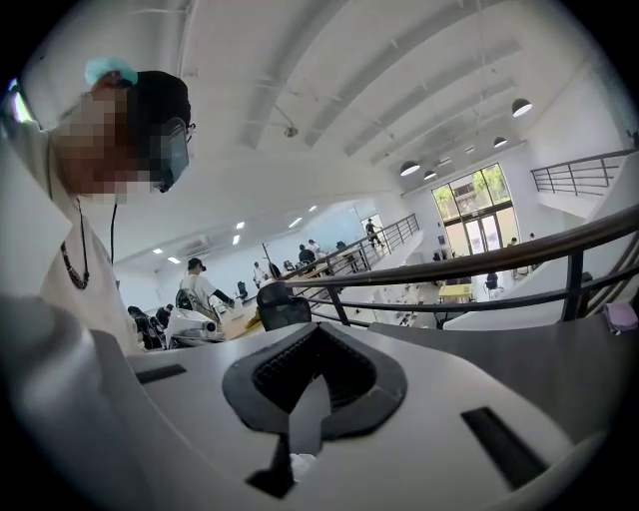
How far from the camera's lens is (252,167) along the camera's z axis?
206.6 centimetres

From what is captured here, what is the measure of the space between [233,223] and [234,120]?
1372 mm

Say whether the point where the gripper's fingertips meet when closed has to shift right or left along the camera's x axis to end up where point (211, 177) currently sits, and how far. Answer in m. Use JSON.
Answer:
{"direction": "left", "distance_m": 1.523}

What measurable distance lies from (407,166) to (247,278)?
6.226m

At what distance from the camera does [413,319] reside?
128.41 inches

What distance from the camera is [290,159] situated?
2472 mm

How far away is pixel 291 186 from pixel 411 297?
424.4 centimetres

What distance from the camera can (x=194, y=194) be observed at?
5.096 feet

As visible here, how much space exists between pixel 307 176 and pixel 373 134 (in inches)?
68.47

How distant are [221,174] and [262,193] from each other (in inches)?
26.17

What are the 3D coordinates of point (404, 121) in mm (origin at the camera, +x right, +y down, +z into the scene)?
(1758, -2729, 2367)

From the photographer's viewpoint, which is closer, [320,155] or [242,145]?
[242,145]

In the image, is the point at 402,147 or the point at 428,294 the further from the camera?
the point at 428,294

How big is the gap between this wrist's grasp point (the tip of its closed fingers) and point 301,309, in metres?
0.774

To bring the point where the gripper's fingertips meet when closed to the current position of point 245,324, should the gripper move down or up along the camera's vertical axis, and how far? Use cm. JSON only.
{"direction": "down", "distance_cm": 74.4}

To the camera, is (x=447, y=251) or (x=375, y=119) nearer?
(x=375, y=119)

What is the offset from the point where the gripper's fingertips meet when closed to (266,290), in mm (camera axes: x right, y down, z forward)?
(-353, 212, 819)

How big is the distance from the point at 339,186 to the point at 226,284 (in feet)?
17.355

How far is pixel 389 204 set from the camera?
437.7 centimetres

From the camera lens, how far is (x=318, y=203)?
9.036ft

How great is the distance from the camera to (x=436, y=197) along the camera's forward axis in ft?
14.895

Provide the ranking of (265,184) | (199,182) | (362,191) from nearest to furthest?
(199,182)
(265,184)
(362,191)

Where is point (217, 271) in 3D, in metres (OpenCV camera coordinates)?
(-3.962, 0.834, 5.028)

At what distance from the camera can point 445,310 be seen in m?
0.442

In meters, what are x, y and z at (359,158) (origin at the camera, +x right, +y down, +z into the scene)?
(1.018, -2.452, 3.604)

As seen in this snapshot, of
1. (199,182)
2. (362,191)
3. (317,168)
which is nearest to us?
(199,182)

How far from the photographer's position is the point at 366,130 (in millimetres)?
2629
